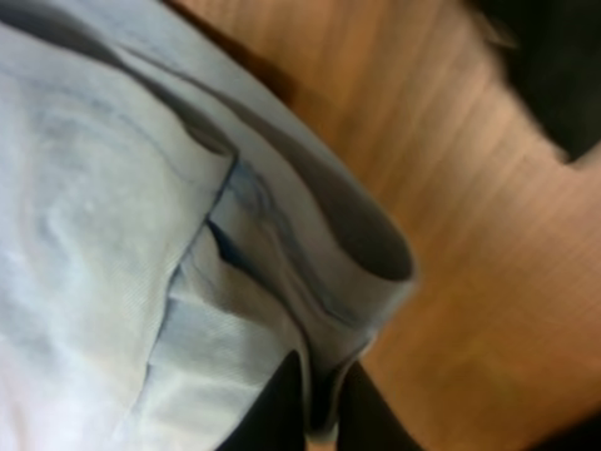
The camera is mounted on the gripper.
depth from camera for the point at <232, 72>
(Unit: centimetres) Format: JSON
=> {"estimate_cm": 10}
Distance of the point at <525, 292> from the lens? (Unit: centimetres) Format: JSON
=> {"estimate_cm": 14}
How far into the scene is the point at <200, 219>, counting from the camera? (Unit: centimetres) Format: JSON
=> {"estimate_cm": 12}
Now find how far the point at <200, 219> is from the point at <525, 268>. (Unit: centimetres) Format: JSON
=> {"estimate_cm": 11}
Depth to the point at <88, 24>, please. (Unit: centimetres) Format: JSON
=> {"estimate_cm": 10}
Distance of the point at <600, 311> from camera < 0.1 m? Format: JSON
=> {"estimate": false}
